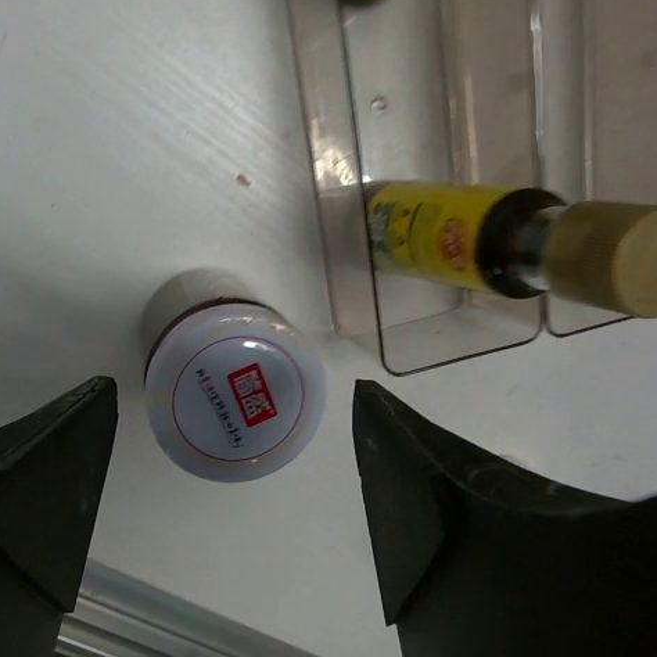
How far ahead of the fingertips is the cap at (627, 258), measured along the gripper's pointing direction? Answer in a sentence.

To be level with the cap at (627, 258), the gripper must still advance 14 millimeters.

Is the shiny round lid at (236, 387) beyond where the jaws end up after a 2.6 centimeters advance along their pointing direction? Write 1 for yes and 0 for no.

0

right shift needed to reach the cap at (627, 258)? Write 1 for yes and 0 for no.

1

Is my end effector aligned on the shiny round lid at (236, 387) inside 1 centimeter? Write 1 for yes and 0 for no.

0

